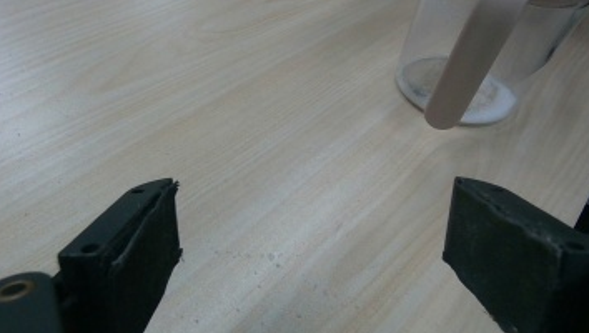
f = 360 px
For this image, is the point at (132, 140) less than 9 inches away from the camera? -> yep
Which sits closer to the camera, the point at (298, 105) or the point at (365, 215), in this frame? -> The point at (365, 215) is nearer.
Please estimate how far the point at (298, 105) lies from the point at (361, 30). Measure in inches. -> Best guess: 4.2 inches.
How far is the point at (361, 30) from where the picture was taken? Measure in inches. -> 11.3 inches.
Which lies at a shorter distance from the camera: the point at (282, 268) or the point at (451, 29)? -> The closer one is the point at (282, 268).
